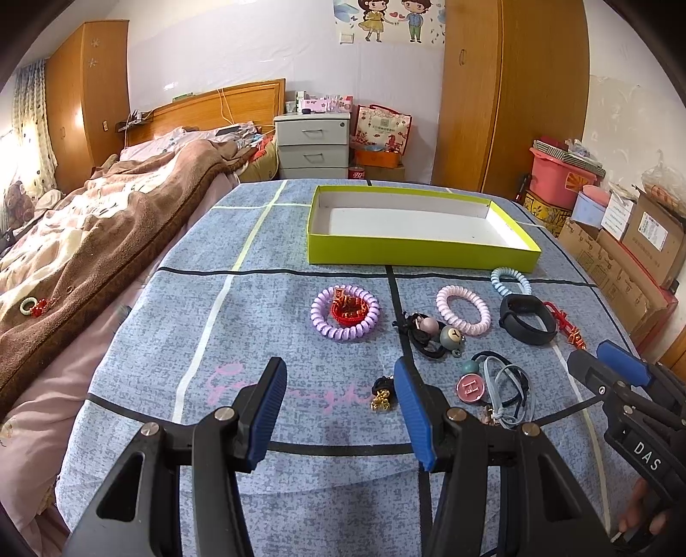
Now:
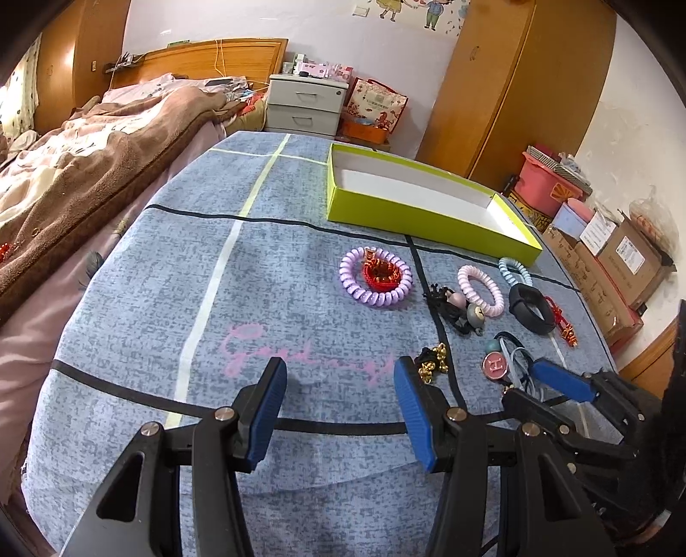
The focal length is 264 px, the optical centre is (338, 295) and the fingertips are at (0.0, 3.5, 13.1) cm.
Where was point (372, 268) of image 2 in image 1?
[339, 305]
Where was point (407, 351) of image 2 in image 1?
[369, 380]
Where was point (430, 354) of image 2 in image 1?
[386, 383]
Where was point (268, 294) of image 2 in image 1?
[249, 338]
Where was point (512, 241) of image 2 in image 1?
[504, 249]
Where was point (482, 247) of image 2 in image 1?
[472, 262]
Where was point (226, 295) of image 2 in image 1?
[215, 341]
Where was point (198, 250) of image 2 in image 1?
[196, 305]
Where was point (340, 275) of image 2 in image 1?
[311, 315]
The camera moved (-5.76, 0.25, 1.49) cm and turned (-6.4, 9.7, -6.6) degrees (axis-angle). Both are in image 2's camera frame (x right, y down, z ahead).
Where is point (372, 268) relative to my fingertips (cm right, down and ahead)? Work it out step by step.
Same point in image 1: (339, 305)
Lens distortion: small
With the camera's turn undone = (339, 305) rotated by (6.4, -9.7, 6.6) degrees = (294, 273)
Shift in x = 294 − 372 = -78 px
Pixels from centre = 294 − 338 = -44 px
Depth = (focal length × move right − pixels from centre × move ahead) / shift = (264 × (-5.76) − (-44) × 1.49) / (-78) = (-1520.64 − (-65.56)) / (-78) = -1455.08 / (-78) = 18.7 cm
Right of the camera = (x − centre x) × depth / focal length = (372 − 338) × 18.7 / 264 = 2.4 cm
Down from the camera = (y − centre y) × depth / focal length = (268 − 295) × 18.7 / 264 = -1.9 cm
From the fingertips = (right, down, depth) − fingertips = (2.4, -1.9, 18.7) − (0.0, 3.5, 13.1) = (2.4, -5.4, 5.6) cm
Is that point where the fingertips would close? no
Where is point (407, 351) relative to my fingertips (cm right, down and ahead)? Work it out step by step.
Same point in image 1: (369, 380)
Lens distortion: small
With the camera's turn undone = (369, 380) rotated by (6.4, -9.7, 6.6) degrees = (316, 349)
Shift in x = 316 − 407 = -91 px
Pixels from centre = 316 − 338 = -22 px
Depth = (focal length × move right − pixels from centre × move ahead) / shift = (264 × (-5.76) − (-22) × 1.49) / (-91) = (-1520.64 − (-32.78)) / (-91) = -1487.86 / (-91) = 16.4 cm
Right of the camera ≈ 4.4 cm
Down from the camera ≈ 3.6 cm
From the fingertips = (right, down, depth) − fingertips = (4.4, 3.6, 16.4) − (0.0, 3.5, 13.1) = (4.4, 0.1, 3.3) cm
Is that point where the fingertips would close? no
